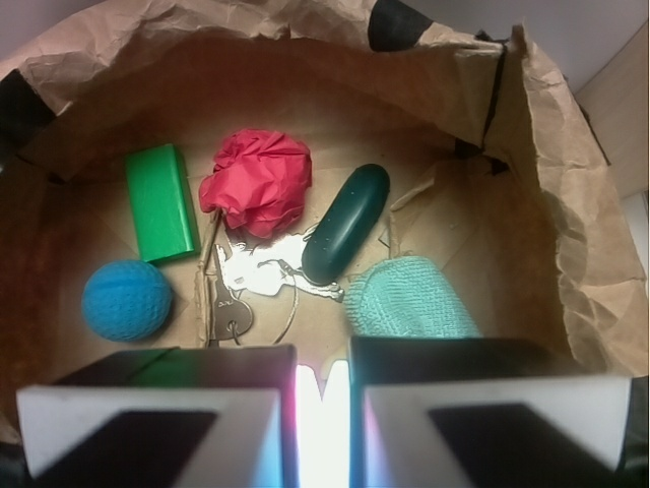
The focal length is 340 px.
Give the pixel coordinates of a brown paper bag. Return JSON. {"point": [569, 255]}
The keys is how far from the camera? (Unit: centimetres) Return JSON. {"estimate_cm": 19.0}
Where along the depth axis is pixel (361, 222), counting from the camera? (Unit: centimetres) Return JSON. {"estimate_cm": 17.5}
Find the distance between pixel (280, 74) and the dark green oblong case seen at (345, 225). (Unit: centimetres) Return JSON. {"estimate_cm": 8.6}
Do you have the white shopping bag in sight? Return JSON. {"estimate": false}
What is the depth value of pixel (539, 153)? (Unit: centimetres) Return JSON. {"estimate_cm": 8.5}
